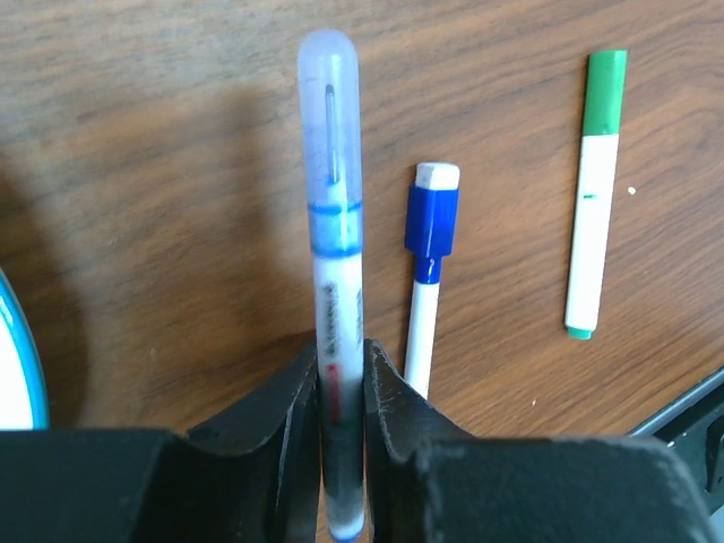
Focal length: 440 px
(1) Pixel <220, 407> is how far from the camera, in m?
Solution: Maybe 0.142 metres.
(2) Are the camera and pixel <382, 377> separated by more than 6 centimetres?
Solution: Yes.
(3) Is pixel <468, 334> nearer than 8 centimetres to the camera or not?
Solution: No.
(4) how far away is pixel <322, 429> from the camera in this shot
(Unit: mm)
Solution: 114 millimetres or so.
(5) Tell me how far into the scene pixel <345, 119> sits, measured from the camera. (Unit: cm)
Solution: It's roughly 8.6 centimetres from the lens.
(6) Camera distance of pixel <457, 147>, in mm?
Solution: About 153 millimetres from the camera.
